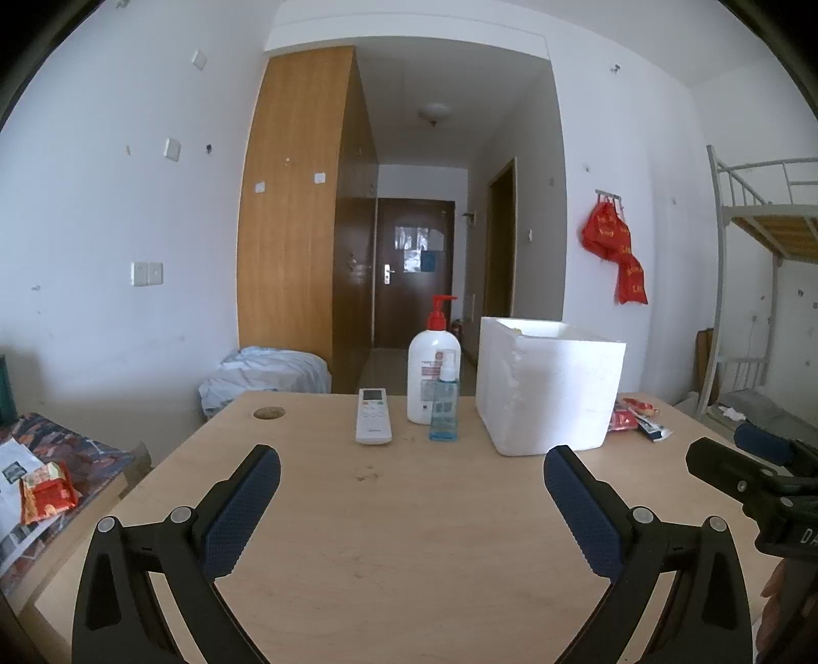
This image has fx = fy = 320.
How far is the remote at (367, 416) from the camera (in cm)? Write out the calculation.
Actual size ≈ 5.0 cm
Edge pixels: (356, 416), (389, 416)
Size in pixels = 389 − 356 = 33 px
Depth = focal length × actual size / size in pixels = 320 × 5.0 / 33 = 48.5 cm
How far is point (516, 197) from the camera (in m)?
2.166
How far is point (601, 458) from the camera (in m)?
0.368
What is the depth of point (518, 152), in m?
2.022
